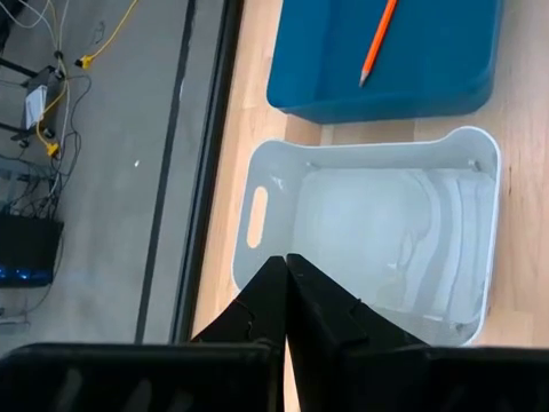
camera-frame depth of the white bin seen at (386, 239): 0.33 m
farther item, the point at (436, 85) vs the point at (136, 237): The point at (136, 237)
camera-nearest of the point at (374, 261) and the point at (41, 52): The point at (374, 261)
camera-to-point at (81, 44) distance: 2.79 m
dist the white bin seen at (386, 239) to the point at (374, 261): 0.02 m
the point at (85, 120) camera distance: 2.55 m
